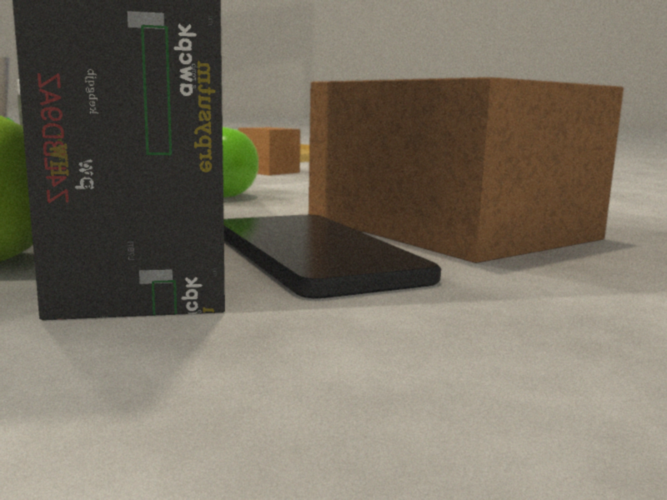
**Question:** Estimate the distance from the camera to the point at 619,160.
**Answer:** 39.6 inches

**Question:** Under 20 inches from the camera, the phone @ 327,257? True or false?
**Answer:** True

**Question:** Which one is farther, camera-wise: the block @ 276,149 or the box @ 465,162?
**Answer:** The block

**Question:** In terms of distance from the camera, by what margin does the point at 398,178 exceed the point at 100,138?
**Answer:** 5.6 inches

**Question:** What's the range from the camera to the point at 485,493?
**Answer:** 4.9 inches

